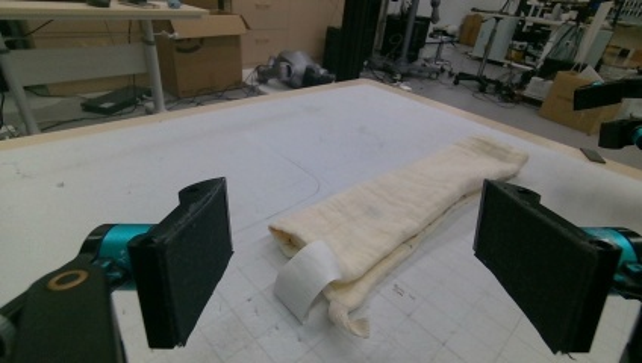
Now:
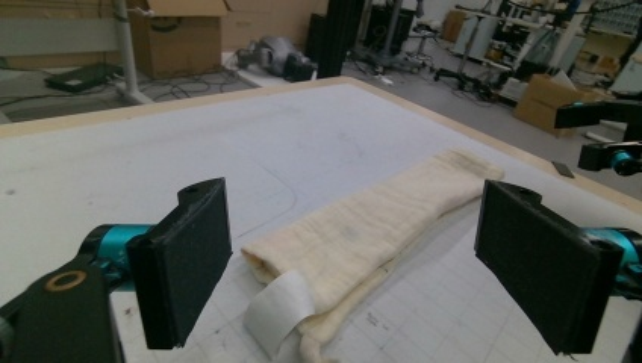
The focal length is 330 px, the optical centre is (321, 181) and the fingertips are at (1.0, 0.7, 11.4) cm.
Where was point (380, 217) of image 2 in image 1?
[403, 196]
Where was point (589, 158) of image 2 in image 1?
[610, 136]
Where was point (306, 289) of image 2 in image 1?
[332, 257]
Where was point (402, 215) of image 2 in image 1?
[424, 194]
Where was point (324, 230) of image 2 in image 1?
[348, 210]
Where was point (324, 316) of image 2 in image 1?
[351, 285]
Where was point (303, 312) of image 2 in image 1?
[330, 276]
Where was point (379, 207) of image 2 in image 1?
[401, 189]
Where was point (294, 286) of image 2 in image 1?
[320, 253]
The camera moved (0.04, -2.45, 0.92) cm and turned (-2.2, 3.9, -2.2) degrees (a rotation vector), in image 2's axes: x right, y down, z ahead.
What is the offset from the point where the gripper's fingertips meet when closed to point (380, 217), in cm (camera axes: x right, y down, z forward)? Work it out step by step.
Same point in image 1: (403, 196)
Lens distortion: small
Without the rotation = (403, 196) rotated by (2.2, -3.9, 2.2) degrees = (379, 186)
Parallax in y = 186 - 217 = -31 px
Pixels from centre = 186 - 181 = 5 px
Depth = (focal length · move down - pixels from centre · move ahead) / parallax = (330 · (-2.45) - 5 · 0.92) / (-31) = (-808.5 - 4.6) / (-31) = -813.1 / (-31) = 26.2 cm
Right of the camera = (x - centre x) · depth / focal length = (380 - 321) · 26.2 / 330 = 4.7 cm
Down from the camera = (y - centre y) · depth / focal length = (217 - 181) · 26.2 / 330 = 2.9 cm
Offset = (right, down, depth) - fingertips = (4.7, 2.9, 26.2) - (1.0, 0.7, 11.4) = (3.7, 2.2, 14.8) cm
Is that point where the fingertips would close? no
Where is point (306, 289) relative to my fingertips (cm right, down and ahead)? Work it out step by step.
Same point in image 1: (332, 257)
Lens distortion: small
Without the rotation = (332, 257) rotated by (2.2, -3.9, 2.2) degrees = (307, 244)
Parallax in y = 244 - 289 = -45 px
Pixels from centre = 244 - 181 = 63 px
Depth = (focal length · move down - pixels from centre · move ahead) / parallax = (330 · (-2.45) - 63 · 0.92) / (-45) = (-808.5 - 57.96) / (-45) = -866.46 / (-45) = 19.3 cm
Right of the camera = (x - centre x) · depth / focal length = (306 - 321) · 19.3 / 330 = -0.9 cm
Down from the camera = (y - centre y) · depth / focal length = (289 - 181) · 19.3 / 330 = 6.3 cm
Offset = (right, down, depth) - fingertips = (-0.9, 6.3, 19.3) - (1.0, 0.7, 11.4) = (-1.9, 5.6, 7.9) cm
Is that point where the fingertips would close? no
